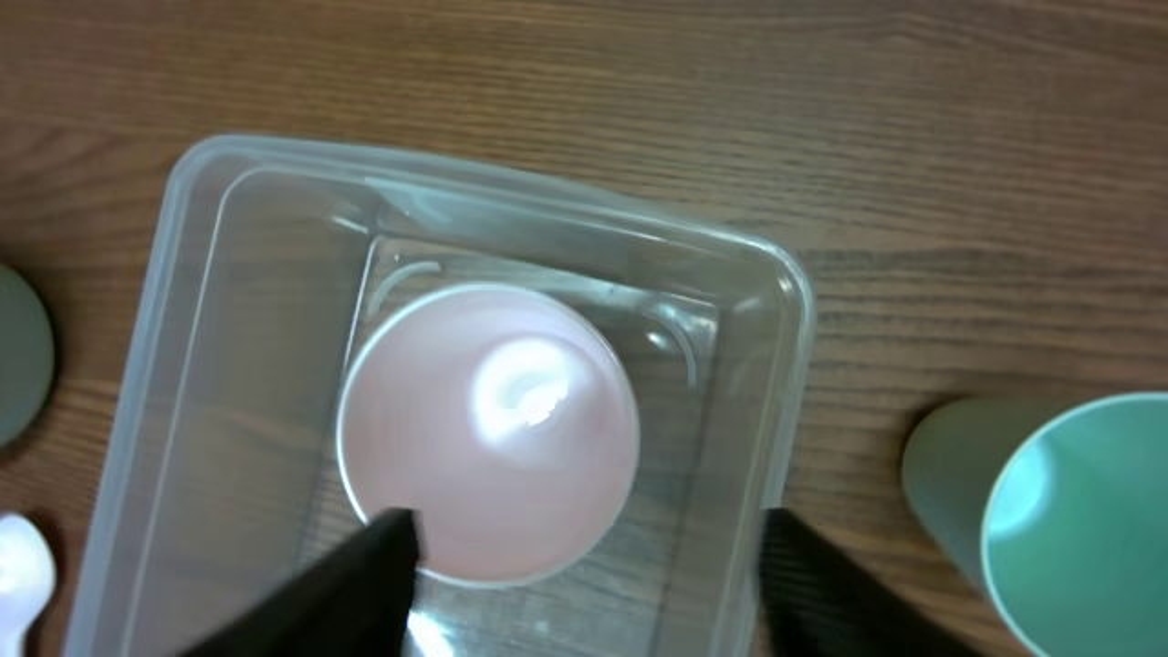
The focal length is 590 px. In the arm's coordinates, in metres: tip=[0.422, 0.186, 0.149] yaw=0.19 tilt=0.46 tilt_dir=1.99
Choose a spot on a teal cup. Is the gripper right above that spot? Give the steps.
Teal cup: at (1032, 475)
Going straight down, the gripper lands at: (608, 452)
Gap right in the image: about 0.157 m
Gap up in the image: about -0.019 m
Image right, in the arm's axes = (cos(yaw), sin(yaw)) = (cos(0.19), sin(0.19)) = (0.982, 0.189)
Image up, in the arm's axes = (-sin(yaw), cos(yaw)) = (-0.189, 0.982)
Move = gap right * image right + gap up * image up = 0.157 * (0.982, 0.189) + (-0.019) * (-0.189, 0.982) = (0.158, 0.011) m
New position = tip + move = (0.422, 0.186) + (0.158, 0.011) = (0.580, 0.197) m
Distance to move = sqrt(0.158^2 + 0.011^2) = 0.158 m
Lined up (within 0.02 m)? 0.158 >= 0.02, so no
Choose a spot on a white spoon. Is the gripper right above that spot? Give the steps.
White spoon: at (33, 575)
Going straight down, the gripper lands at: (608, 452)
Gap right in the image: about -0.275 m
Gap up in the image: about -0.081 m
Image right, in the arm's axes = (cos(yaw), sin(yaw)) = (cos(0.19), sin(0.19)) = (0.982, 0.189)
Image up, in the arm's axes = (-sin(yaw), cos(yaw)) = (-0.189, 0.982)
Move = gap right * image right + gap up * image up = -0.275 * (0.982, 0.189) + (-0.081) * (-0.189, 0.982) = (-0.255, -0.132) m
New position = tip + move = (0.422, 0.186) + (-0.255, -0.132) = (0.167, 0.054) m
Distance to move = sqrt((-0.255)^2 + (-0.132)^2) = 0.287 m
Lined up (within 0.02 m)? 0.287 >= 0.02, so no
